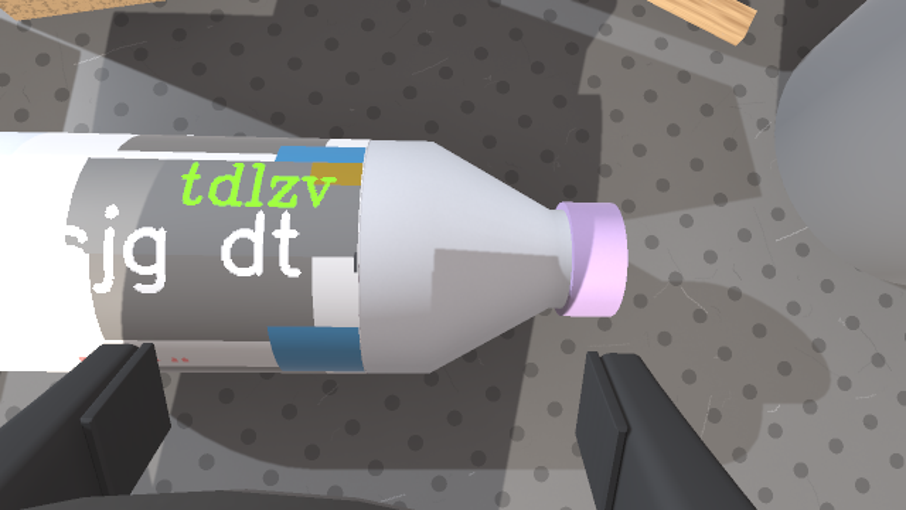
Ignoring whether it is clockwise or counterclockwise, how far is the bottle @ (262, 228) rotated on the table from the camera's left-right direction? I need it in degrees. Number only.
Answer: 0
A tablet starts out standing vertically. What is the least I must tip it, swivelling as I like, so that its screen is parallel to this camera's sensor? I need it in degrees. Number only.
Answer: 81
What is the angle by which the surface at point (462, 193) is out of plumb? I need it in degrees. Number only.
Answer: 52
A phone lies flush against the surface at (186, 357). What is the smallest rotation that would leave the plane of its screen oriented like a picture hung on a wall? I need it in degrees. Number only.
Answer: 28
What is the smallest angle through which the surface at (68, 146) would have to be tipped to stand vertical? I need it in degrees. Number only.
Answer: 45
